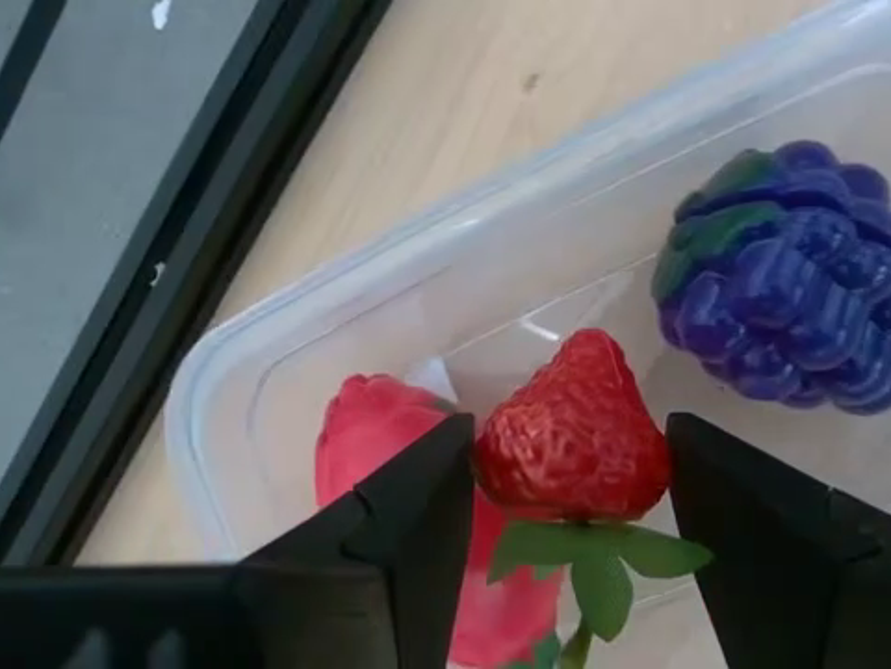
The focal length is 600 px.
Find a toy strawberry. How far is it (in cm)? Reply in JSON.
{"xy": [572, 448], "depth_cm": 9.0}
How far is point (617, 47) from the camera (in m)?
0.15
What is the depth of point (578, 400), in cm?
9.4
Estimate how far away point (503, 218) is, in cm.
11.1
